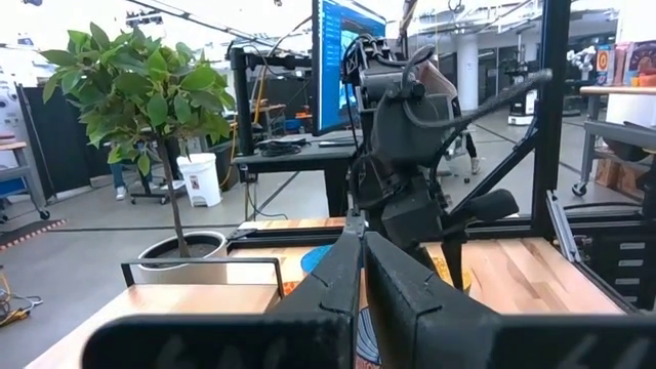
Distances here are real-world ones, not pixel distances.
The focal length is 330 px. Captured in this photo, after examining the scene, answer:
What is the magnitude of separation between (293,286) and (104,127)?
373 mm

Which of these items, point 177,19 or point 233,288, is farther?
point 177,19

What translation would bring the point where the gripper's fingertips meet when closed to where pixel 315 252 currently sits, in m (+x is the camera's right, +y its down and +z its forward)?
(-0.042, 0.112, 0.563)

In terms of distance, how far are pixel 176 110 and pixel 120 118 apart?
0.082 metres

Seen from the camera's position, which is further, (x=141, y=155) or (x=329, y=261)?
(x=141, y=155)

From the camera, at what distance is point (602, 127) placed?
307.4cm

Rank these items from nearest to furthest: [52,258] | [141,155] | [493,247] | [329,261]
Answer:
[329,261]
[141,155]
[493,247]
[52,258]

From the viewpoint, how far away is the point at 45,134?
381.0cm

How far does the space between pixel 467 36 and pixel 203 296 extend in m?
5.198

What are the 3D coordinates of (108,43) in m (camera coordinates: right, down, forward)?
(-0.277, -0.180, 0.408)

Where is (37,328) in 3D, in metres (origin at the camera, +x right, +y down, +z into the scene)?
(-1.717, 0.823, 1.923)

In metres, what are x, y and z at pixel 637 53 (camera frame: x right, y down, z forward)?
(2.671, -1.171, 2.872)

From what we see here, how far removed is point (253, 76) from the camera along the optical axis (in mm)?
1264

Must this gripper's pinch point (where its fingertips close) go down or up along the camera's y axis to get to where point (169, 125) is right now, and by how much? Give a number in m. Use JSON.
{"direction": "up", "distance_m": 0.105}

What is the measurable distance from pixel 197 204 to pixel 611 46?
463.0 centimetres

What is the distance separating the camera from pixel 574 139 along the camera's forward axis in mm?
3860

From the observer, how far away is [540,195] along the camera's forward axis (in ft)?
2.403

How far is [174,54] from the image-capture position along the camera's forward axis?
0.442m

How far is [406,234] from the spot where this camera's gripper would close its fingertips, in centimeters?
21.6

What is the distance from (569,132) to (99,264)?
5.008m

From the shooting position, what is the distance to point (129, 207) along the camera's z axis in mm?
4056

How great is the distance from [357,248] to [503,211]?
303 mm

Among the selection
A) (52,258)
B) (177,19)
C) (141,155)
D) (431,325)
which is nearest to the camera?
(431,325)

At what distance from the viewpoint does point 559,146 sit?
0.694 m

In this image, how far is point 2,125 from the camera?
11.645 ft

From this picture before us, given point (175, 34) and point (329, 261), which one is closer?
point (329, 261)

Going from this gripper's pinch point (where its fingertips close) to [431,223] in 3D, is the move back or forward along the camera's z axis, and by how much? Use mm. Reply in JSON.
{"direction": "forward", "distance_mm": 202}
